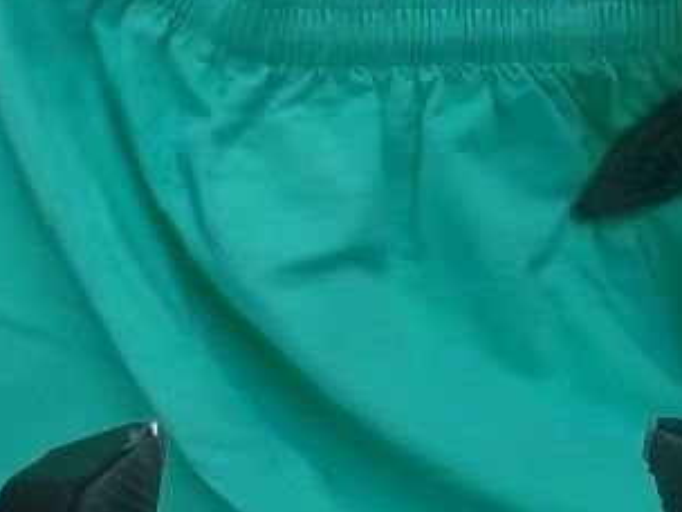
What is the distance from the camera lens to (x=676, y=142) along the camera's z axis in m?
0.283

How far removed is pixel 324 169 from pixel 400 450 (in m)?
0.097

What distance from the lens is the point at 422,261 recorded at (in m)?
0.314

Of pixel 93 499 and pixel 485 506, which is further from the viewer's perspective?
pixel 485 506

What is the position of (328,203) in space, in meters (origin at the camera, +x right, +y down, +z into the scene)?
(-0.004, -0.017, 0.302)

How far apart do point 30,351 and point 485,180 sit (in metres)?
0.163

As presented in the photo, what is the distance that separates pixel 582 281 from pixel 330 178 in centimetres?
9.7

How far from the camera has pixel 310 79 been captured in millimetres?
306

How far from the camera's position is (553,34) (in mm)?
309

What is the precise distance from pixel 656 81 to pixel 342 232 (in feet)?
0.392

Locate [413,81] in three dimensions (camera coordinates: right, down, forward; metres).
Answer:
(0.025, -0.058, 0.310)

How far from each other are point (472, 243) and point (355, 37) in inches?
3.12

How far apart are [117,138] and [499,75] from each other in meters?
0.129

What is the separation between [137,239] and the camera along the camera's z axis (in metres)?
0.290

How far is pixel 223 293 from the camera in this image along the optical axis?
0.288m

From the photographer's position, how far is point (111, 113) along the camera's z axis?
0.973 feet

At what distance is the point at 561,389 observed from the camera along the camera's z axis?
315 mm

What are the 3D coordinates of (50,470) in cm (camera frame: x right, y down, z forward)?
(-2.7, 2.0, 8.2)

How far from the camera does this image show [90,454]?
8.7 cm
